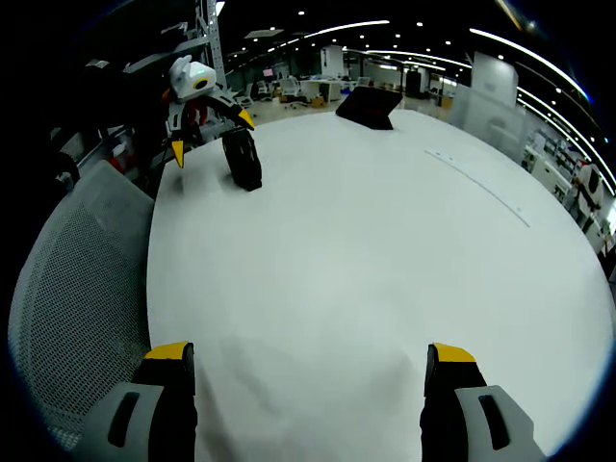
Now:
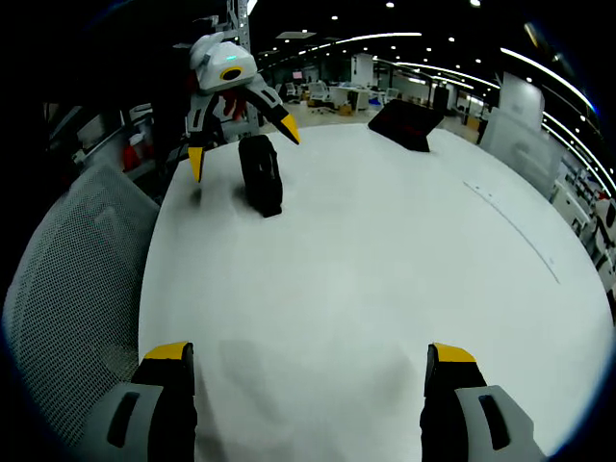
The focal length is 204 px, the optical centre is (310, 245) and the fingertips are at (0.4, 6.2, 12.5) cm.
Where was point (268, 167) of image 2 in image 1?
[247, 150]
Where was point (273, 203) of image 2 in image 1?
[254, 178]
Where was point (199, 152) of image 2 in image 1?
[181, 146]
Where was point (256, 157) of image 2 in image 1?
[238, 142]
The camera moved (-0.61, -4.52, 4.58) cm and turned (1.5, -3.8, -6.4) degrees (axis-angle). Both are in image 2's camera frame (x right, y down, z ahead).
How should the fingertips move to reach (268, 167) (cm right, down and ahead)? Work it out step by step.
Same point in image 1: (247, 150)
Lens distortion: too large to triangulate
Estimated depth: about 23.3 cm
Right of the camera: about -5.1 cm
Down from the camera: about -9.5 cm
From the fingertips = (right, down, depth) - fingertips = (-5.1, -9.5, 23.3) - (0.4, 6.2, 12.5) = (-5.5, -15.7, 10.8) cm
Is that point where the fingertips would close? no
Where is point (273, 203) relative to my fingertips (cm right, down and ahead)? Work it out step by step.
Same point in image 1: (254, 178)
Lens distortion: too large to triangulate
Estimated depth: about 24.9 cm
Right of the camera = (x - centre x) * depth / focal length = (273 - 310) * 24.9 / 204 = -4.5 cm
Down from the camera = (y - centre y) * depth / focal length = (203 - 245) * 24.9 / 204 = -5.1 cm
From the fingertips = (right, down, depth) - fingertips = (-4.5, -5.1, 24.9) - (0.4, 6.2, 12.5) = (-4.9, -11.3, 12.4) cm
Is that point where the fingertips would close? no
